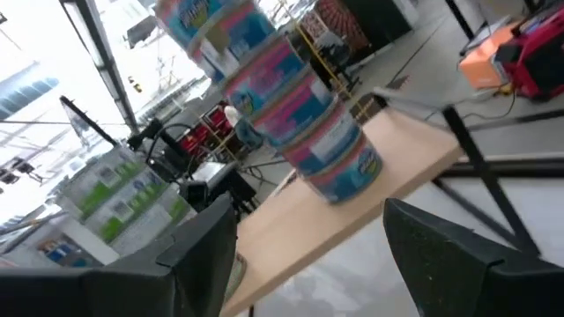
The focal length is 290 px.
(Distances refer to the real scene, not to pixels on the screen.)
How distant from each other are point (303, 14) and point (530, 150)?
4.397 metres

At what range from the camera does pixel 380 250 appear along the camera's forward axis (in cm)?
46.9

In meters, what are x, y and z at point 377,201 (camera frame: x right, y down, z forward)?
(0.091, 0.041, 0.283)

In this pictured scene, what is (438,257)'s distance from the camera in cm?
7.2

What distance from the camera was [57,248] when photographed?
4356 mm

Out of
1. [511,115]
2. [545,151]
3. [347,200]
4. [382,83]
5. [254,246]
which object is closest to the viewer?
[347,200]

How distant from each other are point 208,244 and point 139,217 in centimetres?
23.9

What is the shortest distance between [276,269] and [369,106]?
370.8 centimetres

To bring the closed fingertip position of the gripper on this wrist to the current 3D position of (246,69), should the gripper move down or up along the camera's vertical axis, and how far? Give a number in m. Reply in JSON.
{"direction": "up", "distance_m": 0.096}

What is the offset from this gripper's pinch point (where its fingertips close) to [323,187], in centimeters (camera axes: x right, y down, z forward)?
(3.1, 1.2, 20.5)

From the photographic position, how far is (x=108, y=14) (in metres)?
3.290

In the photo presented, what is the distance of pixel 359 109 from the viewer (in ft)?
13.014

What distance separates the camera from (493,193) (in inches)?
9.52

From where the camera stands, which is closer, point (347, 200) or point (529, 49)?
point (347, 200)

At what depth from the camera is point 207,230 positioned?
77 millimetres

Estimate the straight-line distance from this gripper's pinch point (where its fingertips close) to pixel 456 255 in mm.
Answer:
52

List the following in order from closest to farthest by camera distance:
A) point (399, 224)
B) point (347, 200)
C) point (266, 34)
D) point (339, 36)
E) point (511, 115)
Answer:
point (399, 224) → point (266, 34) → point (347, 200) → point (511, 115) → point (339, 36)

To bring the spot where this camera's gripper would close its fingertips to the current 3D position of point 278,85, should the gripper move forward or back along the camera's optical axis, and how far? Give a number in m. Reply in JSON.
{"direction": "forward", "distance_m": 0.139}

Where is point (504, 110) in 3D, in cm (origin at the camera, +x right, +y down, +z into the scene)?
(144.4, -33.0, 186.5)

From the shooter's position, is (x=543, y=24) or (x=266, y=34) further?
(x=543, y=24)

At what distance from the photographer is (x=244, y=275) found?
13.54 inches

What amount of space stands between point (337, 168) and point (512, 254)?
0.233m

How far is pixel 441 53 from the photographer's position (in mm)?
3495

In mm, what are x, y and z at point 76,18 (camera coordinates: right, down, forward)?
(-1509, -1022, 2020)

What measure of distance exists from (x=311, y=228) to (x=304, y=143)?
0.107 meters

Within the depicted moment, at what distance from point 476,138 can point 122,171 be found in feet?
6.918

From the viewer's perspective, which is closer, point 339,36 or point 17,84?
point 17,84
